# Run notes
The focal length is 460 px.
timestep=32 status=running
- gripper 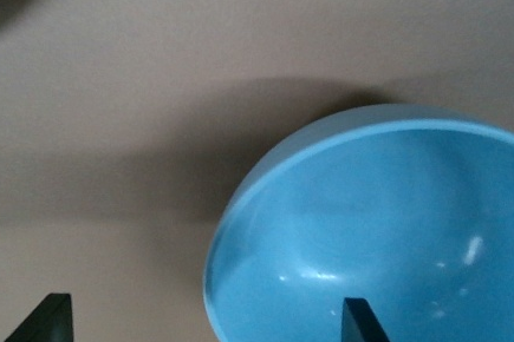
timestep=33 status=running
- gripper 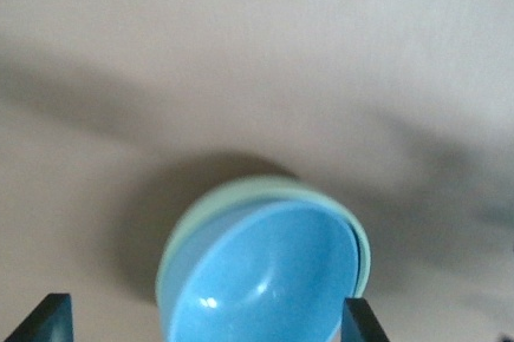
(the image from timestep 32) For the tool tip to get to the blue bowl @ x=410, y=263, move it 3.6 in right, 0.2 in up and 1.9 in forward.
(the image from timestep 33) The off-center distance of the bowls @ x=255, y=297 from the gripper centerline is 0.9 in right.
